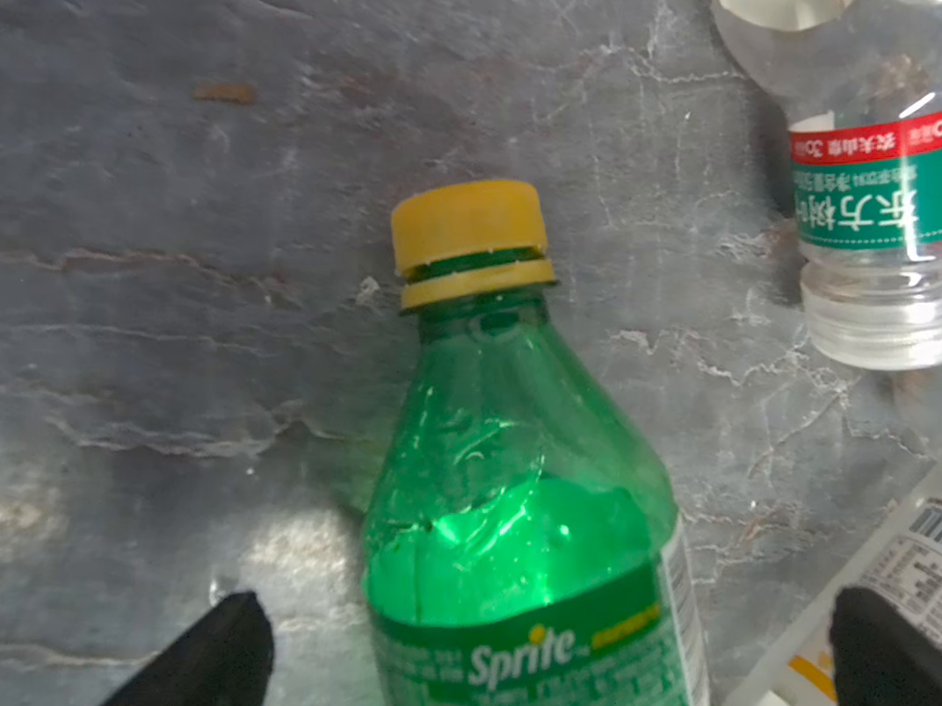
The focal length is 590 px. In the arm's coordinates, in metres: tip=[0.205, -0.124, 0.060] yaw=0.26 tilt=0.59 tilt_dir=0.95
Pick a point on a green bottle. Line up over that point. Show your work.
Green bottle: at (529, 579)
Where the gripper would land: (532, 635)
Error right in the picture ≈ -0.002 m
Error up in the picture ≈ 0.010 m
Picture right, in the arm's axes = (cos(yaw), sin(yaw)) = (cos(0.26), sin(0.26)) = (0.966, 0.257)
Picture up, in the arm's axes = (-sin(yaw), cos(yaw)) = (-0.257, 0.966)
Move = error right × picture right + error up × picture up = -0.002 × (0.966, 0.257) + 0.010 × (-0.257, 0.966) = (-0.005, 0.009) m
Goal = tip + move = (0.205, -0.124) + (-0.005, 0.009) = (0.200, -0.115) m
Length of the move = √((-0.005)² + 0.009²) = 0.010 m
Already lined up (within 0.02 m)? 0.010 < 0.02, so yes
